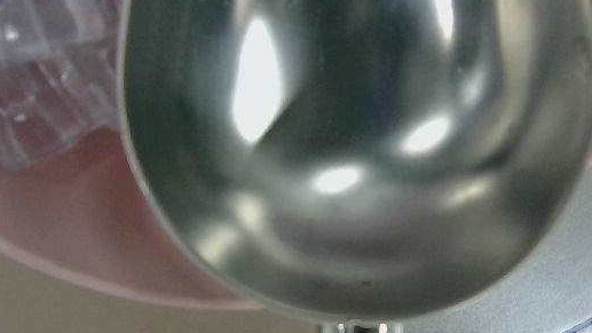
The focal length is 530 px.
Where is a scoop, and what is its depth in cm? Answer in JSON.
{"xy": [360, 110], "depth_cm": 9.6}
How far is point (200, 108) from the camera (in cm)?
9.7
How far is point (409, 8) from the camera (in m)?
0.10
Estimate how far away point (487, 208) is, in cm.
9.7
